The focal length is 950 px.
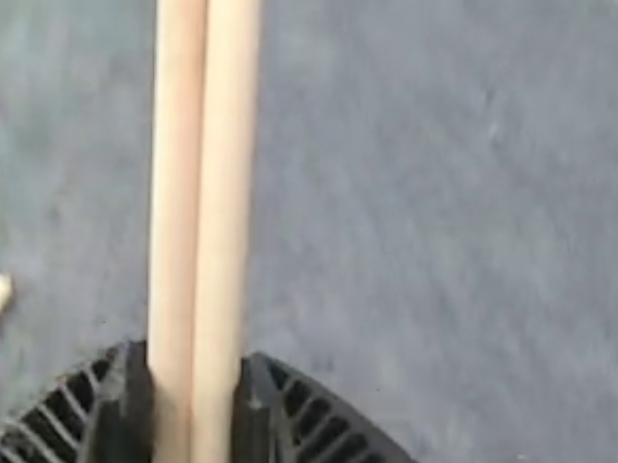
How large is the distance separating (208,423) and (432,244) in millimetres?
205

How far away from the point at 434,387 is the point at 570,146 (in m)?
0.11

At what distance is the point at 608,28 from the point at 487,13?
49 millimetres

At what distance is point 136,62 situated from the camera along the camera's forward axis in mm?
346

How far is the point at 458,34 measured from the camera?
0.38 metres

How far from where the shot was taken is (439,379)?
0.967 feet

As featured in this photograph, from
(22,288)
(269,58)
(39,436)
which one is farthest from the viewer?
(269,58)

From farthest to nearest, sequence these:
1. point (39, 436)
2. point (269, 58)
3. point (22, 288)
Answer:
point (269, 58) → point (22, 288) → point (39, 436)

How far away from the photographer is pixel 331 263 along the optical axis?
31.2 centimetres

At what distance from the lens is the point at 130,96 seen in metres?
0.34

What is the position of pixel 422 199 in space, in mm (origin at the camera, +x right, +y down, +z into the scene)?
(39, -11, 331)

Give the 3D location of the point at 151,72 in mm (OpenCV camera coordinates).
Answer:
(-57, -58, 344)

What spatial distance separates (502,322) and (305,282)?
64 mm

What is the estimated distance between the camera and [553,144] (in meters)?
0.35

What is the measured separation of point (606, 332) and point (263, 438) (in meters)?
0.22

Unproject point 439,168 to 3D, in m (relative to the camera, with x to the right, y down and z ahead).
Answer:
(0.046, -0.022, 0.339)

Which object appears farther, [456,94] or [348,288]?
[456,94]

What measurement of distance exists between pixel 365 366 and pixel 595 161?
12.3 centimetres

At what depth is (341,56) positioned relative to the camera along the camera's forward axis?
1.184 feet

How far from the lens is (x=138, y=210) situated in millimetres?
312

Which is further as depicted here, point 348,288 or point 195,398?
point 348,288

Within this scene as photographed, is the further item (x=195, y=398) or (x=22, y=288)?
(x=22, y=288)

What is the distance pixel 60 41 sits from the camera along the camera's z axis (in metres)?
0.35
